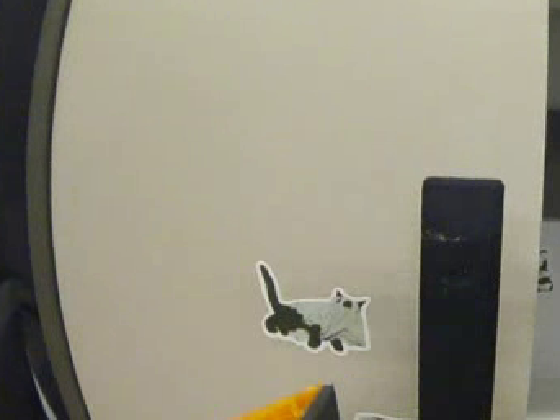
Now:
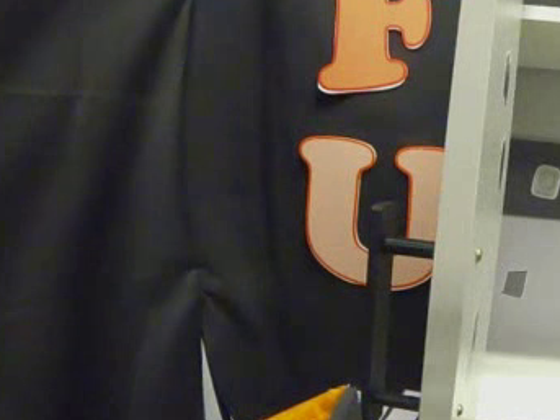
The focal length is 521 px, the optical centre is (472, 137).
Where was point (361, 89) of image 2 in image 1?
hidden
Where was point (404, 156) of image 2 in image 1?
hidden
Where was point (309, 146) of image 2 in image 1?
hidden
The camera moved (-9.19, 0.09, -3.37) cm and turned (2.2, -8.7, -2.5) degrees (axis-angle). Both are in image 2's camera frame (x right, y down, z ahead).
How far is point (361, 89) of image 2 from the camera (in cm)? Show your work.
Match in image 1: hidden, so can't triangulate
Estimated depth ≈ 42.3 cm
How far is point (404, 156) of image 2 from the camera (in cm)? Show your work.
Match in image 1: hidden, so can't triangulate
Estimated depth ≈ 41.6 cm
